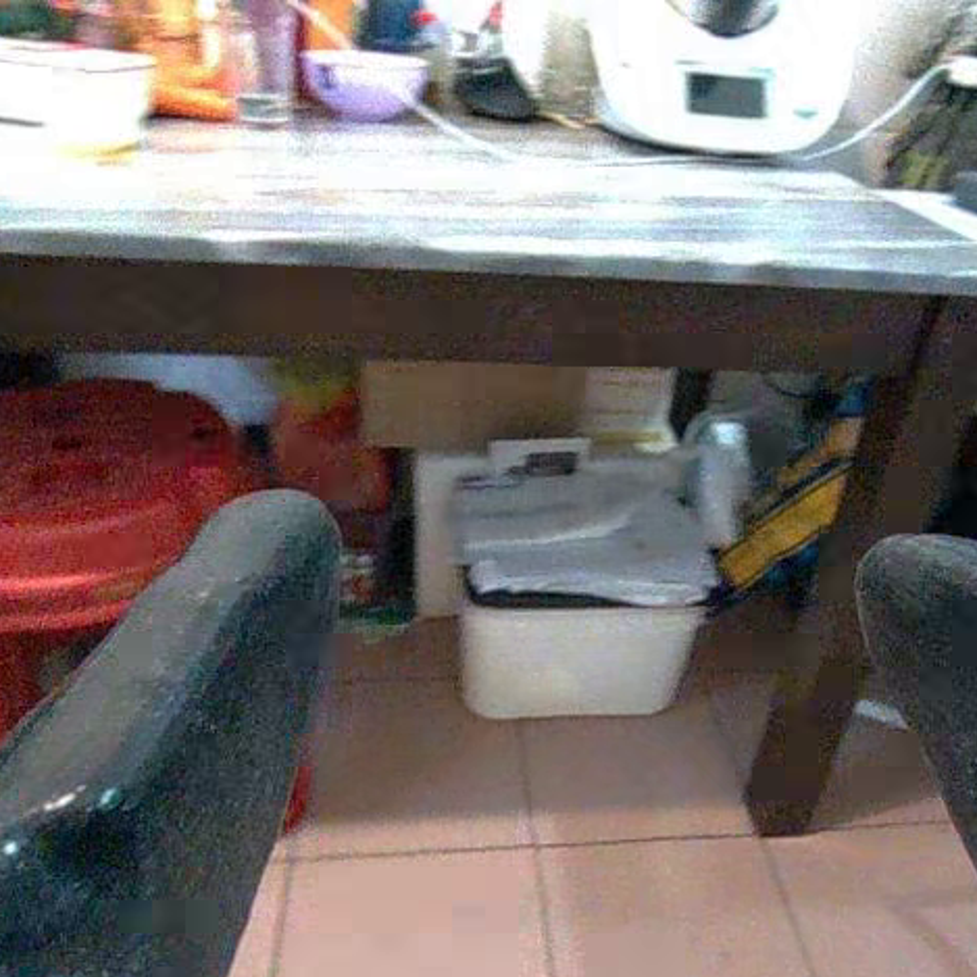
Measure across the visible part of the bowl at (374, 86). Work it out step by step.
Real span ~ 12.6 cm
Edge pixels: (309, 86), (423, 86)
Span in the image = 423 - 309 = 114 px
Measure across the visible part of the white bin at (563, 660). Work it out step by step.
Real span ~ 29.1 cm
Edge pixels: (463, 656), (686, 666)
Span in the image = sqrt((686 - 463)**2 + (666 - 656)**2) = 223 px
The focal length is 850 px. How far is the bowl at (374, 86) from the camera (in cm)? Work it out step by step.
Depth = focal length * real span / span in the image = 850 * 12.6 / 114 = 93.9 cm
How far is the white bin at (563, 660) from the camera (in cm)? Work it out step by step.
Depth = focal length * real span / span in the image = 850 * 29.1 / 223 = 110.9 cm
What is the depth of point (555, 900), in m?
0.93
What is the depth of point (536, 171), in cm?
78.3
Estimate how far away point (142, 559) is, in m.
0.74
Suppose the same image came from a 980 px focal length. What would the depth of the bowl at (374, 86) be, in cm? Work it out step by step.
Depth = focal length * real span / span in the image = 980 * 12.6 / 114 = 108.3 cm
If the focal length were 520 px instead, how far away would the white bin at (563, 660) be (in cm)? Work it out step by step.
Depth = focal length * real span / span in the image = 520 * 29.1 / 223 = 67.9 cm
